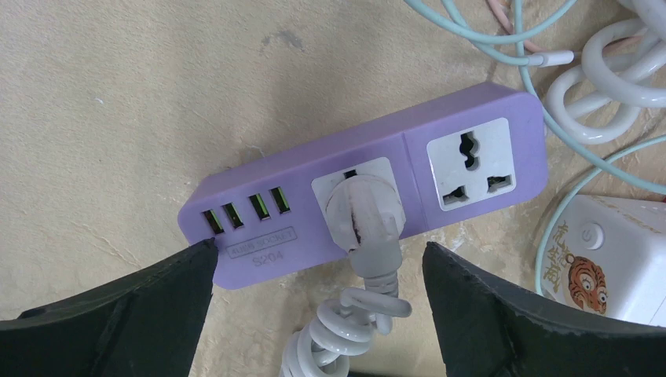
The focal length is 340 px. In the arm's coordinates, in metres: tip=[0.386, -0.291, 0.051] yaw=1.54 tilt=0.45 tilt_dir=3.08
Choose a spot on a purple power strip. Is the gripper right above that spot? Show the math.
Purple power strip: at (278, 245)
Where the gripper would land: (320, 243)
Gap right in the image ≈ -0.018 m
Gap up in the image ≈ -0.001 m
Image right, in the arm's axes = (cos(yaw), sin(yaw)) = (cos(1.54), sin(1.54)) = (0.031, 1.000)
Image up, in the arm's axes = (-sin(yaw), cos(yaw)) = (-1.000, 0.031)
Move = gap right × image right + gap up × image up = -0.018 × (0.031, 1.000) + (-0.001) × (-1.000, 0.031) = (0.000, -0.018) m
Goal = tip + move = (0.386, -0.291) + (0.000, -0.018) = (0.386, -0.309) m
Distance to move = √(0.000² + (-0.018)²) = 0.018 m
Lined up (within 0.02 m)? 0.018 < 0.02, so yes
